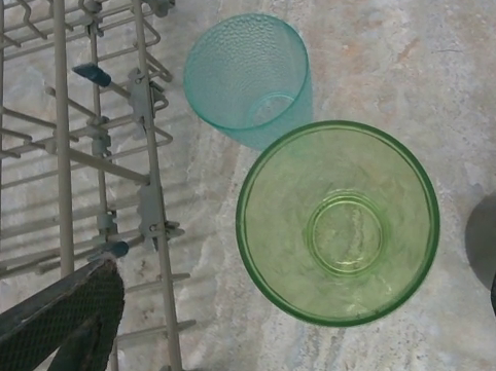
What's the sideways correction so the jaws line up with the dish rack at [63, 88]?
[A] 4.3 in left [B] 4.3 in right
A
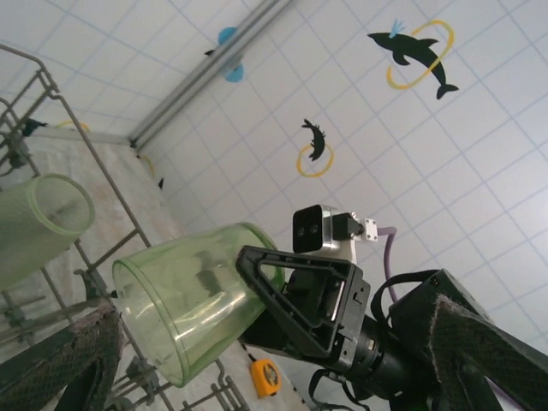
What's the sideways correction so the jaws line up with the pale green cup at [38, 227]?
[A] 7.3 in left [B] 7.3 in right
A
